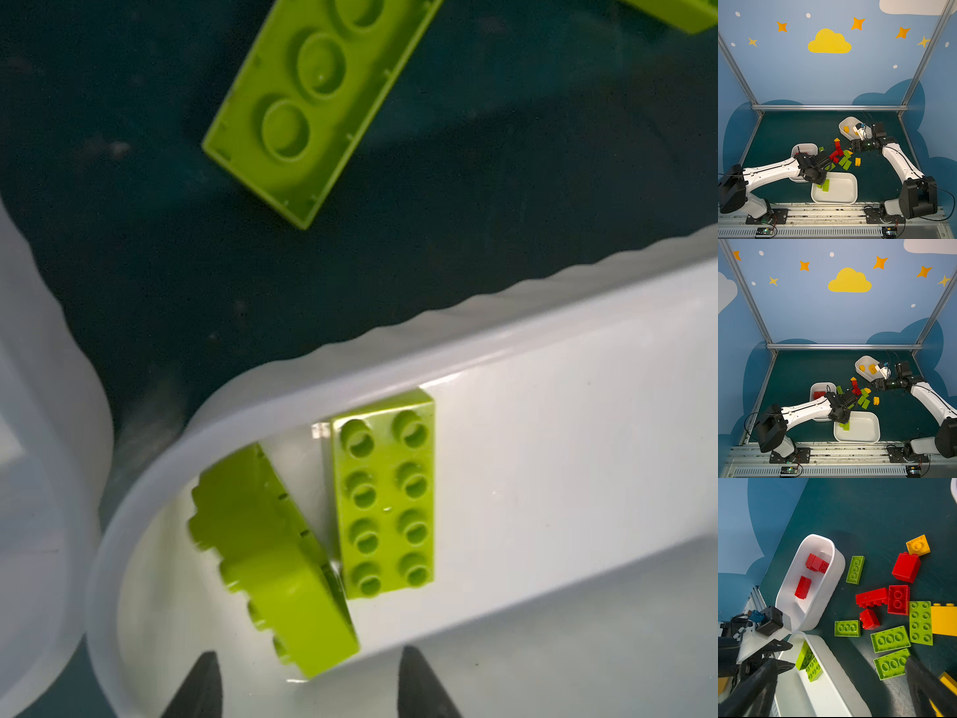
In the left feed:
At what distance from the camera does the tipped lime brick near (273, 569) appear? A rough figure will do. Roughly 13 cm.
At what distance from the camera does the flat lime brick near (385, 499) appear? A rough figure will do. Roughly 14 cm.
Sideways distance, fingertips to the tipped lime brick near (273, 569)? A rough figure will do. 1 cm to the left.
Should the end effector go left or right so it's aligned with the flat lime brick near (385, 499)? Right.
